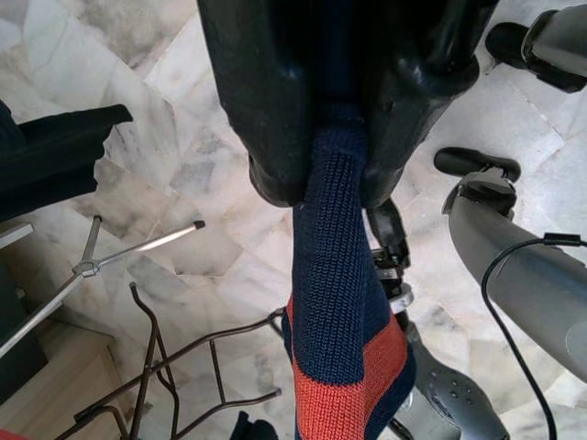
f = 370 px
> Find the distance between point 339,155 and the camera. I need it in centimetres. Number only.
7
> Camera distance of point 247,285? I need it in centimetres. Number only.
123
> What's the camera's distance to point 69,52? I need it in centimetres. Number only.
101
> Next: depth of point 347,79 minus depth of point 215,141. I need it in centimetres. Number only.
-93
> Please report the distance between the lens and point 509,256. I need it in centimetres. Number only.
36
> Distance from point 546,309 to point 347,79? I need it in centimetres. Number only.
32
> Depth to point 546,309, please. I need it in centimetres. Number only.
30
